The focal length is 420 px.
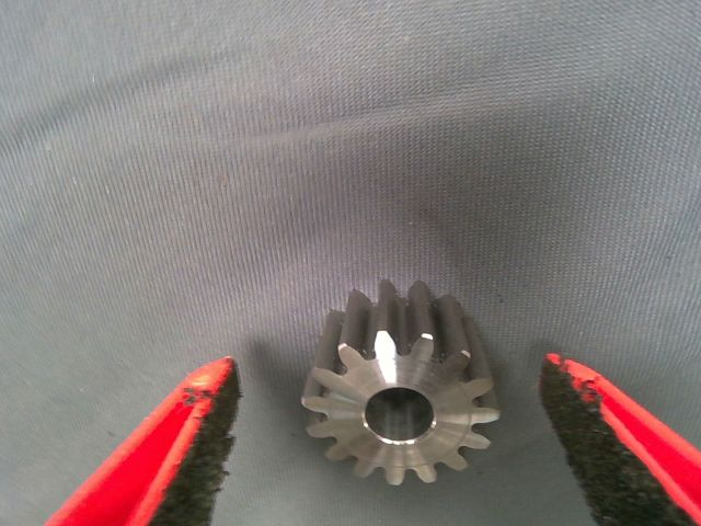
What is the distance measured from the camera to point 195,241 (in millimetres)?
100

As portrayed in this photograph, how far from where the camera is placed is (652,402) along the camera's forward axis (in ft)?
0.352

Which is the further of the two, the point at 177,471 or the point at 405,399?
the point at 405,399

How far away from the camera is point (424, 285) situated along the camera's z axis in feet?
0.322

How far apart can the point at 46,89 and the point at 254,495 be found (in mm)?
124

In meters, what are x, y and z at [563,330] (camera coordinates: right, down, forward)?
(0.051, 0.014, 0.102)

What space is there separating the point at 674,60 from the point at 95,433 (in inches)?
6.80

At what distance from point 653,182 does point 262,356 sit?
99 millimetres

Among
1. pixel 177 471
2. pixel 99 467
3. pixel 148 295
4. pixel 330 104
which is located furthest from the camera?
pixel 99 467

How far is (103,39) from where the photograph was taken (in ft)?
0.274

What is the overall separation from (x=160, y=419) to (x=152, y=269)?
4.4 centimetres

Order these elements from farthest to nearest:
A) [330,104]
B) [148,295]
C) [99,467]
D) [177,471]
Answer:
[99,467]
[148,295]
[330,104]
[177,471]

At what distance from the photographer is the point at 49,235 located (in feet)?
0.336

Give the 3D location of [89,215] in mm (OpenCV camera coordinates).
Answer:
(-63, -13, 99)

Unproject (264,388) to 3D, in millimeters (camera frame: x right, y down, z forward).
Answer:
(-25, 32, 116)

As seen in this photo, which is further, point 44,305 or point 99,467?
point 99,467

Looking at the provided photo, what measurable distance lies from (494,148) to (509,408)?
0.223 ft

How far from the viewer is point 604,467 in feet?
0.236

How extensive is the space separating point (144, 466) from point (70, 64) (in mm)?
80

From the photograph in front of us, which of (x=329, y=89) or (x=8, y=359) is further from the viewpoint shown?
(x=8, y=359)

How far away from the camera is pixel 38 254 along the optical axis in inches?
4.13

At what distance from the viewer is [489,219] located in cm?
9.2

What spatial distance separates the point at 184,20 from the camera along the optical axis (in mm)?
81
